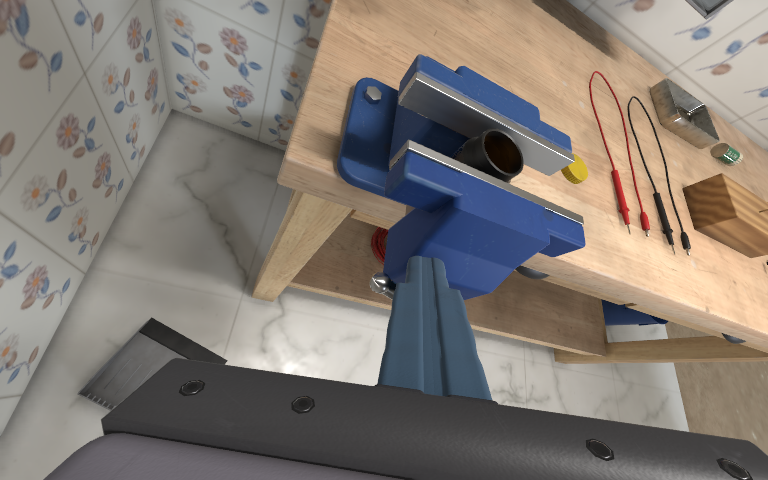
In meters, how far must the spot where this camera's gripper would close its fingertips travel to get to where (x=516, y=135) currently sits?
0.12

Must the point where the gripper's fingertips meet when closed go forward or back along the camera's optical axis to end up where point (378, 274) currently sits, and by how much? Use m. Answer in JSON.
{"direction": "back", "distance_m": 0.021}

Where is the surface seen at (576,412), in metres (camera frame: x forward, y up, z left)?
(1.488, -0.777, -0.867)

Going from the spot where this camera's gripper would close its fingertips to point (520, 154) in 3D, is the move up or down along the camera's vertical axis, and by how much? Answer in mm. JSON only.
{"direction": "up", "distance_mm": 82}

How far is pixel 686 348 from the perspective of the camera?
1110 mm

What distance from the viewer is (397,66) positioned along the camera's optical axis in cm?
39.3

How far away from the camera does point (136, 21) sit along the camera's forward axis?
767mm

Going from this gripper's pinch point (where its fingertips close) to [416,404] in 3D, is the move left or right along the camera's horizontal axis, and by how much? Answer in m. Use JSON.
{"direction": "left", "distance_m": 0.018}

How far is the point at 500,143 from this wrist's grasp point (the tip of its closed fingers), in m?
0.11

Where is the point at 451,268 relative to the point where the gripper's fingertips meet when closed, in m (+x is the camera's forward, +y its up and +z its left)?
(0.018, 0.003, -0.021)

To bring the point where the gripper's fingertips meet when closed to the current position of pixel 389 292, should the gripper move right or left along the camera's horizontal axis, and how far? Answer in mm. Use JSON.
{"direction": "left", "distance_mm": 22}

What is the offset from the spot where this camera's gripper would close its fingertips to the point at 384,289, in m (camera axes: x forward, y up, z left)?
(-0.022, -0.006, 0.025)

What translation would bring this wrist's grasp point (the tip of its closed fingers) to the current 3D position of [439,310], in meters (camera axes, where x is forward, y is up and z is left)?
(-0.071, -0.007, 0.002)

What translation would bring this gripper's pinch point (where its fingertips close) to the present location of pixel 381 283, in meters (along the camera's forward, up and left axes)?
(-0.024, -0.002, 0.026)

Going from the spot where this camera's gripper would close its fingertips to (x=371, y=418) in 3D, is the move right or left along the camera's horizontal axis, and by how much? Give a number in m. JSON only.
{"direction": "left", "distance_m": 0.027}

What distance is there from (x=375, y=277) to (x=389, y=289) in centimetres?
1.3

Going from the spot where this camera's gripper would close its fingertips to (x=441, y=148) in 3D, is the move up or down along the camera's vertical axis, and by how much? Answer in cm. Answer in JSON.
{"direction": "up", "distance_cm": 9.7}

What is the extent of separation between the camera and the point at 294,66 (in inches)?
36.75
